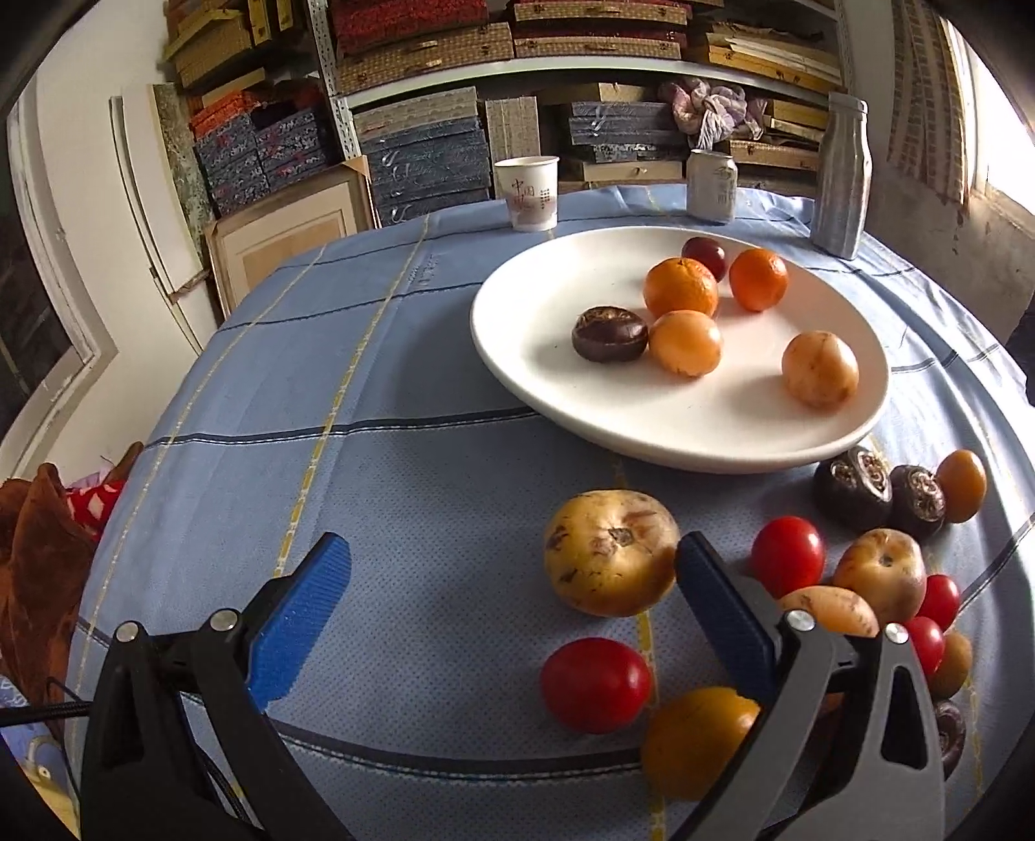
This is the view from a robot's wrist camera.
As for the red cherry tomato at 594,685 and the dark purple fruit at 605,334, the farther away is the dark purple fruit.
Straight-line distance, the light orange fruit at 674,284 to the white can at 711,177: 29.5 centimeters.
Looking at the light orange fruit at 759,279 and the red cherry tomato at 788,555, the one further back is the light orange fruit.
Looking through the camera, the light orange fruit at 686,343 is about 18.2 centimeters away.
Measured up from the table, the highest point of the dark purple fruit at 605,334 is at 3.1 centimeters.
